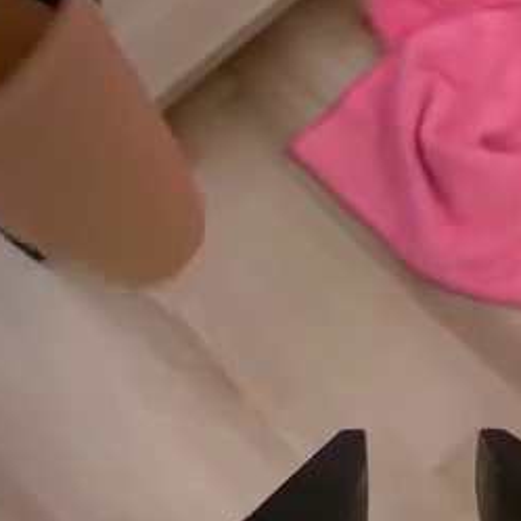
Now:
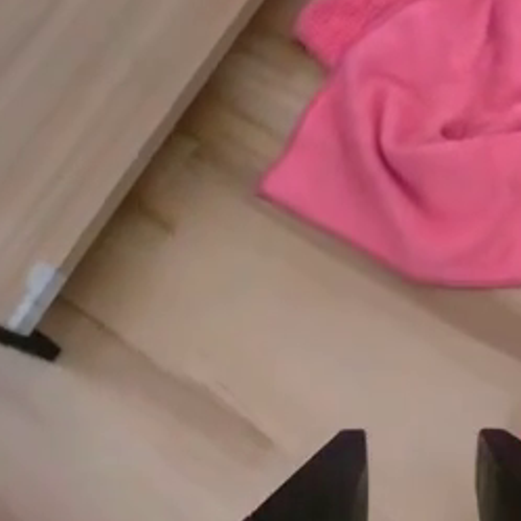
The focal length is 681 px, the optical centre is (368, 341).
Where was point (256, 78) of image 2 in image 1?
[312, 40]
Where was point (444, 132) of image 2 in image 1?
[484, 141]
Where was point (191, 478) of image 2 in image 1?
[153, 410]
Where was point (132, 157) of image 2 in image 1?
[174, 81]
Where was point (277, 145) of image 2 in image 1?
[317, 109]
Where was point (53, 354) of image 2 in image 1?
[42, 256]
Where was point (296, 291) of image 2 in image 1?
[301, 255]
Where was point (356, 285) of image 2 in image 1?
[362, 265]
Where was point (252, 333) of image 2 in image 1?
[248, 285]
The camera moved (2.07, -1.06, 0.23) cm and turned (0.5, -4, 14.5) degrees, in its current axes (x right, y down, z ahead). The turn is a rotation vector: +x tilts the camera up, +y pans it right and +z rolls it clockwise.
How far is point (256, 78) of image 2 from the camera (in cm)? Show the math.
Match in image 1: (312, 40)
Lens distortion: small
Without the rotation = (312, 40) rotated by (-0.5, 4, -14.5) degrees = (287, 66)
Disparity in x = 287 - 256 = 31 px
Pixels from centre = 287 - 368 = -81 px
Depth = (focal length * move right - pixels from centre * move ahead) / disparity = (681 * 2.07 - (-81) * 0.23) / 31 = (1409.67 - (-18.63)) / 31 = 1428.3 / 31 = 46.1 cm
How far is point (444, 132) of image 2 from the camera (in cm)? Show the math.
Match in image 1: (484, 141)
Lens distortion: small
Without the rotation = (484, 141) rotated by (-0.5, 4, -14.5) degrees = (479, 116)
Disparity in x = 479 - 444 = 35 px
Pixels from centre = 479 - 368 = 111 px
Depth = (focal length * move right - pixels from centre * move ahead) / disparity = (681 * 2.07 - 111 * 0.23) / 35 = (1409.67 - 25.53) / 35 = 1384.14 / 35 = 39.5 cm
